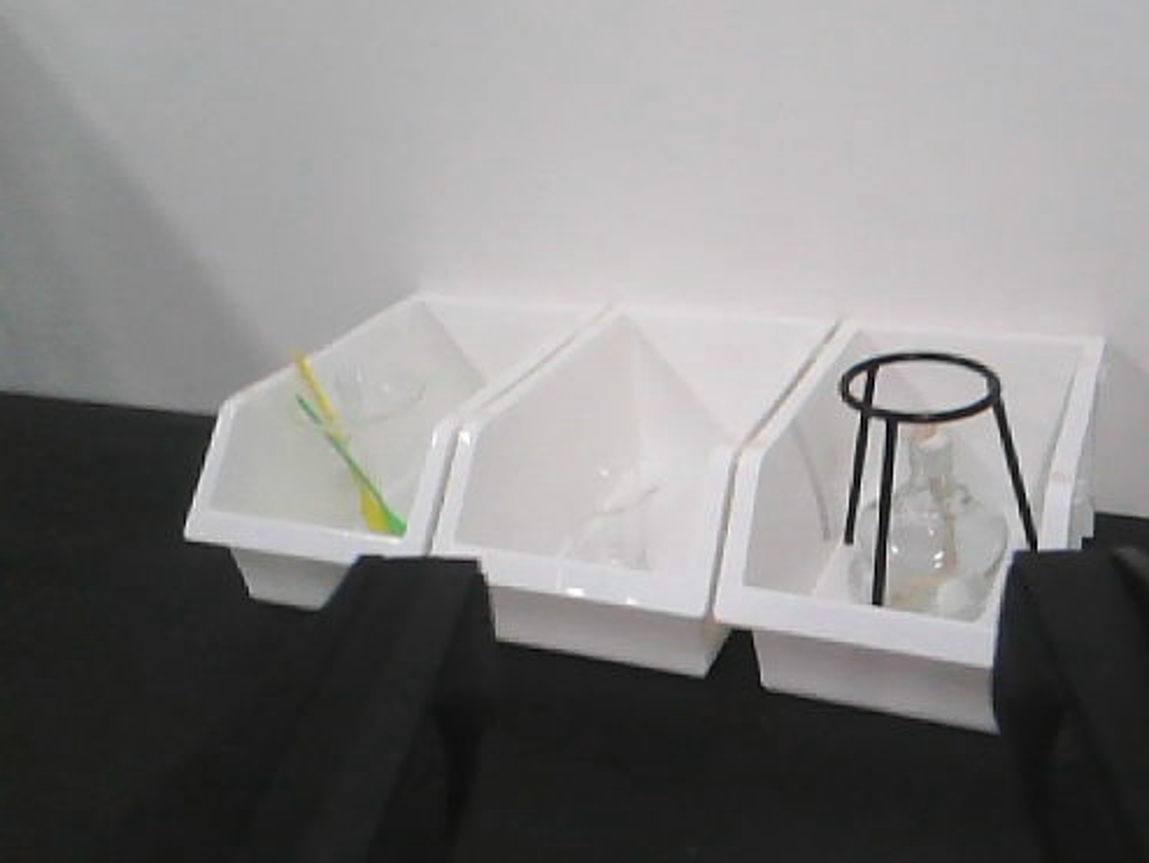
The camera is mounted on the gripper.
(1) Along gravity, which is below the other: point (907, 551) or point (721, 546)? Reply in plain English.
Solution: The one that's lower is point (907, 551).
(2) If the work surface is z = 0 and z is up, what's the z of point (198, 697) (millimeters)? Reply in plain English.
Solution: Measured up from the work surface, point (198, 697) is at 0 millimeters.
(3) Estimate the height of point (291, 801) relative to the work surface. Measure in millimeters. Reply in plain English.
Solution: Point (291, 801) is 316 millimeters above the work surface.
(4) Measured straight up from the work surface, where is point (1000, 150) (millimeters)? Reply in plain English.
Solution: Measured up from the work surface, point (1000, 150) is at 223 millimeters.
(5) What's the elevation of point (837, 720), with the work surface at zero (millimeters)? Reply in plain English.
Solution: Relative to the work surface, the height of point (837, 720) is 0 millimeters.
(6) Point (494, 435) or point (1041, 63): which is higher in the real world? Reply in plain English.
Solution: The one that's higher is point (1041, 63).
